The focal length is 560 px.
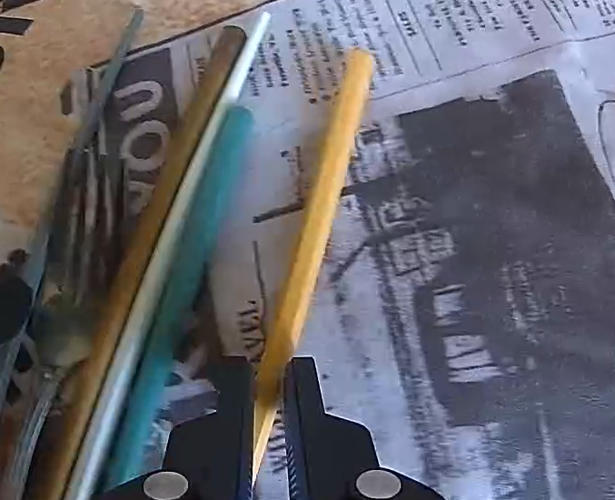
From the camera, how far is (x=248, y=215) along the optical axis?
144 millimetres

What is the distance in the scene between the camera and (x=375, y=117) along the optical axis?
0.494 ft

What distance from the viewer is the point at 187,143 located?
0.145 m

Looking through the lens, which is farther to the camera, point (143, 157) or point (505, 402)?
point (143, 157)

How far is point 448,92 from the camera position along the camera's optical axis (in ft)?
0.501

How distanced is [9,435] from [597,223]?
0.554 ft

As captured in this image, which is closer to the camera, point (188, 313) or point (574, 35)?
point (188, 313)

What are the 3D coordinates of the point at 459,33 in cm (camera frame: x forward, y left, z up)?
(15.9, -4.7, 6.6)

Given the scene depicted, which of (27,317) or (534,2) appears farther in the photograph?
(534,2)

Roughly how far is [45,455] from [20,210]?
0.072m

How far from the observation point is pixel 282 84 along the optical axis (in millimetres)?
157

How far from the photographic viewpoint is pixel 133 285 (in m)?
0.134

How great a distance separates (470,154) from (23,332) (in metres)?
0.131

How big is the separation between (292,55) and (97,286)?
8.7 cm

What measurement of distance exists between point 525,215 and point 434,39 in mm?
61

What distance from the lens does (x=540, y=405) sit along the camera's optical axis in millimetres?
124

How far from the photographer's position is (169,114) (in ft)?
0.510

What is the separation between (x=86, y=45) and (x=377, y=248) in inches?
4.58

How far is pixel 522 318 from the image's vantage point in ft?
0.429

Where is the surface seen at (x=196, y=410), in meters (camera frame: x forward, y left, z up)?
(0.130, 0.026, -0.039)

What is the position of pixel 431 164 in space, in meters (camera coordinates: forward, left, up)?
(0.145, -0.033, 0.022)
